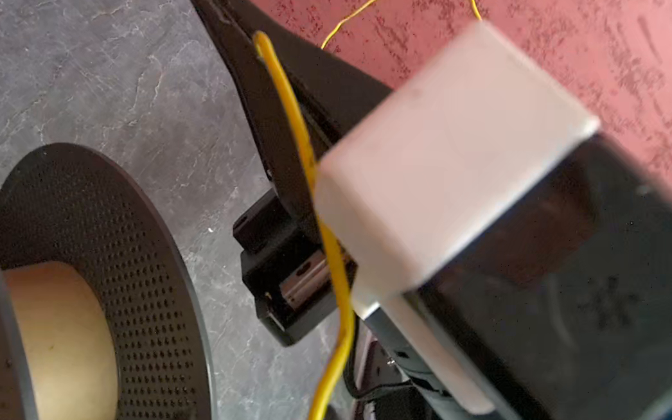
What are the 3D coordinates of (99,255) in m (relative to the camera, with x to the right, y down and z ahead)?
(-0.107, 0.020, 0.181)

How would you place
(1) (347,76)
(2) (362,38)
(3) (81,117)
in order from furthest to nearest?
1. (2) (362,38)
2. (3) (81,117)
3. (1) (347,76)

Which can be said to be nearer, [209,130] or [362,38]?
[209,130]

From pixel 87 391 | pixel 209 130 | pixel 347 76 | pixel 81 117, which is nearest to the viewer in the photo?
pixel 347 76

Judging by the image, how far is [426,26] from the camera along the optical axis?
2.106 ft

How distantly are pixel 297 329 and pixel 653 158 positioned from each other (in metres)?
0.70

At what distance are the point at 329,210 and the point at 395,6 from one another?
63.6cm

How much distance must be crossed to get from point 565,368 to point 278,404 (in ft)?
1.47

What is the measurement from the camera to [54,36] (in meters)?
0.37

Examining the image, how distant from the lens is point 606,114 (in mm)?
661

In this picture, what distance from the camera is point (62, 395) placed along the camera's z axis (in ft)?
0.52

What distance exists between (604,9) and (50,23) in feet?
2.13

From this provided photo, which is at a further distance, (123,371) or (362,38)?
(362,38)

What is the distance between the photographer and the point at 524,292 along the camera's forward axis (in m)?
0.06

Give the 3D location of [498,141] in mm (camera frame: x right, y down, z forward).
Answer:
(19, -8, 58)

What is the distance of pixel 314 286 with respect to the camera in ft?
0.46

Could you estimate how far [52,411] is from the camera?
15.4cm

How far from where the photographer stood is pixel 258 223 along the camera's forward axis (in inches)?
6.75

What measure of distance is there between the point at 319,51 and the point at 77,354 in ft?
0.48

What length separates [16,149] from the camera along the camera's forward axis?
30.7cm

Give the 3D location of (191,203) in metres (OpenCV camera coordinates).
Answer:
(-0.158, -0.006, 0.452)

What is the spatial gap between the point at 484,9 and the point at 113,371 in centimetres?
61.9
